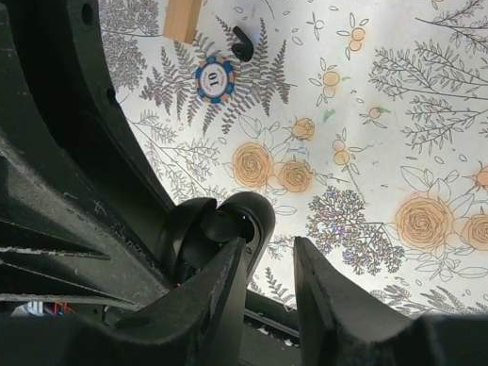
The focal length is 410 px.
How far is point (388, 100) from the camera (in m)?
0.30
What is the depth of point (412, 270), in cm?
31.0
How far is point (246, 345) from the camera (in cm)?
39.0
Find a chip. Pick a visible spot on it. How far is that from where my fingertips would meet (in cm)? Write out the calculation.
Where the fingertips would meet: at (269, 247), depth ≈ 14.9 cm
Chip: at (216, 72), depth ≈ 35.1 cm
Forward = object depth − fingertip depth = 35.1 − 14.9 = 20.2 cm
Right of the fingertips ≈ -4.7 cm
Down from the fingertips ≈ -12.6 cm
Distance = √(forward² + right² + down²) = √(20.2² + (-4.7)² + (-12.6)²) = 24.3 cm
